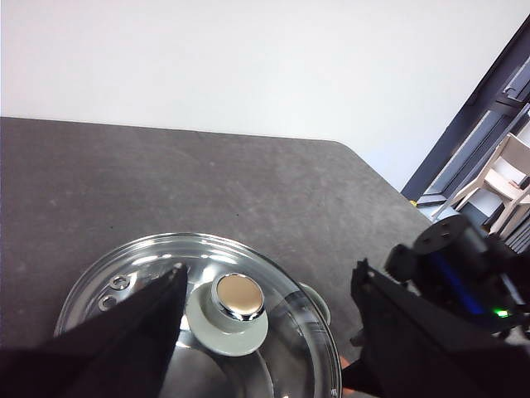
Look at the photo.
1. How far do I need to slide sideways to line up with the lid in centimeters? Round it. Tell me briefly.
Roughly 13 cm to the left.
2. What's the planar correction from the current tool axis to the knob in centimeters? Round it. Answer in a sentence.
The offset is 2 cm to the left and 10 cm down.
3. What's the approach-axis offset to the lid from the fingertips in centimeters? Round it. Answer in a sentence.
That'd be 20 cm.
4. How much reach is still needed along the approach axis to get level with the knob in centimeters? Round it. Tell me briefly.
About 13 cm.
